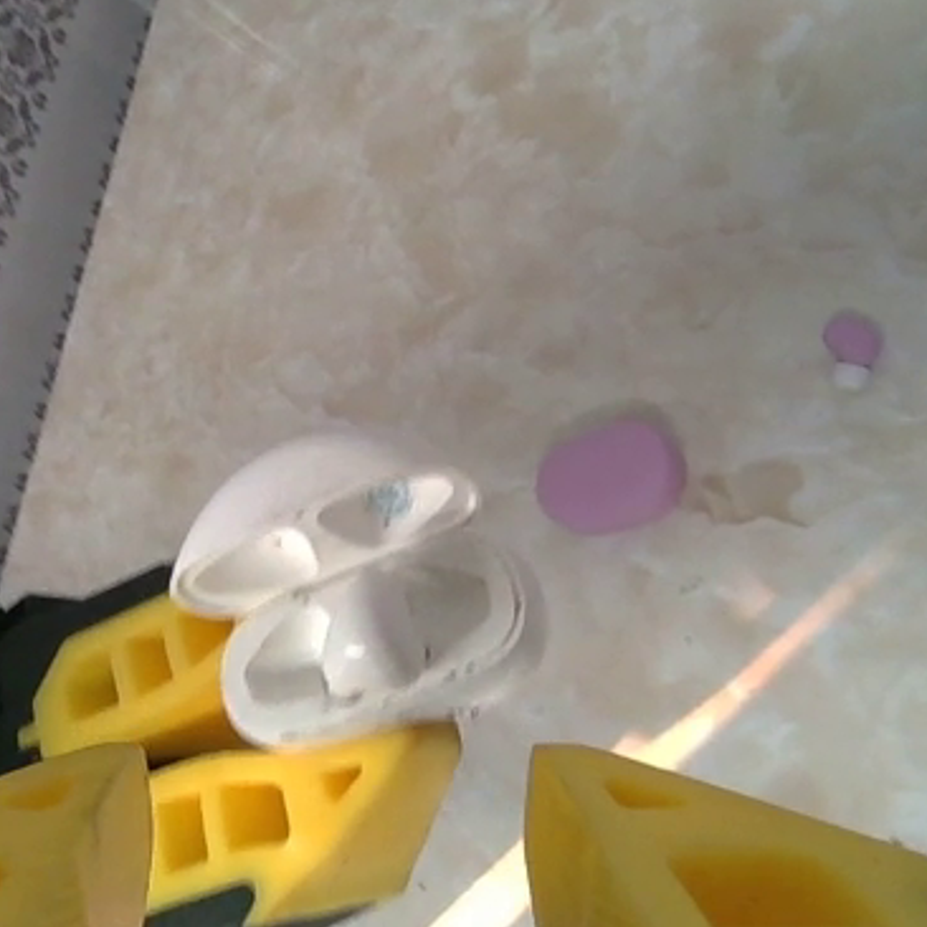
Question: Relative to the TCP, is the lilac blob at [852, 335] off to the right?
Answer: yes

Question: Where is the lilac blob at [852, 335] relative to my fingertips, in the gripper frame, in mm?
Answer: 196 right, 62 down, 279 forward

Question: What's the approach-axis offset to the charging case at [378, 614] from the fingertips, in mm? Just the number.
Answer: 45

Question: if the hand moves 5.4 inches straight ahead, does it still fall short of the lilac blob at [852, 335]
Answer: yes

